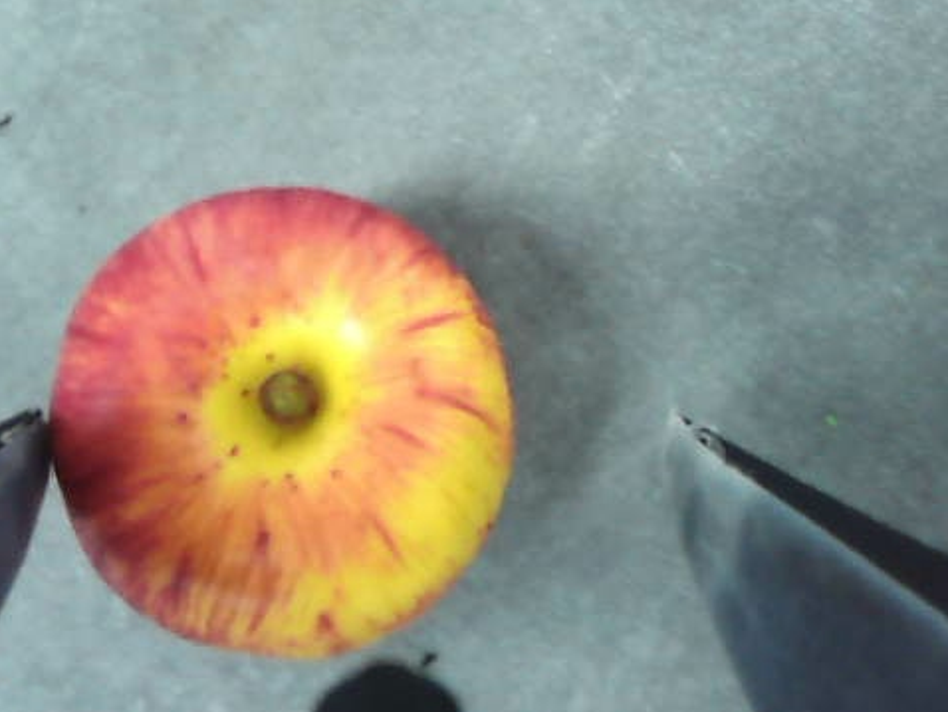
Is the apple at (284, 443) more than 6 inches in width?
nope
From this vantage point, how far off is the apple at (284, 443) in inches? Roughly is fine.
5 inches
